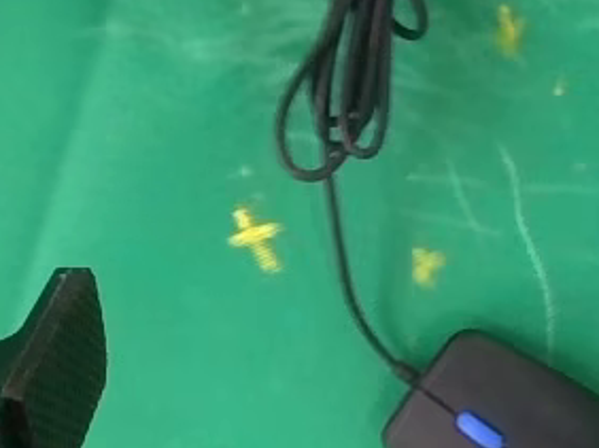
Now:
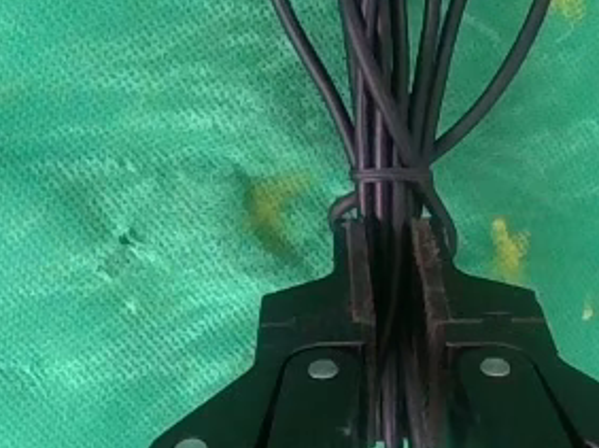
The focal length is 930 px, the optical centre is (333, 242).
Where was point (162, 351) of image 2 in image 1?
[260, 47]
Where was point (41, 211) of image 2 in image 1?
out of view
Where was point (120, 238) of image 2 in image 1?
out of view
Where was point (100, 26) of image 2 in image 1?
out of view
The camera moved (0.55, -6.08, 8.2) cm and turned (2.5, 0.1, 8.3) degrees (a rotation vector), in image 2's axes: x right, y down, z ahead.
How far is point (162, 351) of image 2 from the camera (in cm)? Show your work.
Match in image 1: (260, 47)
Lens distortion: small
Without the rotation = (260, 47) rotated by (-2.5, -0.1, -8.3) degrees = (235, 101)
Parallax in y = 101 - 351 = -250 px
Pixels from centre = 101 - 242 = -141 px
Depth = (focal length * move down - pixels from centre * move ahead) / parallax = (930 * (-6.08) - (-141) * 8.2) / (-250) = (-5654.4 - (-1156.2)) / (-250) = -4498.2 / (-250) = 18.0 cm
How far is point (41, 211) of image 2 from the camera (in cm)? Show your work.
Match in image 1: out of view, so can't triangulate
Estimated depth: about 16.8 cm
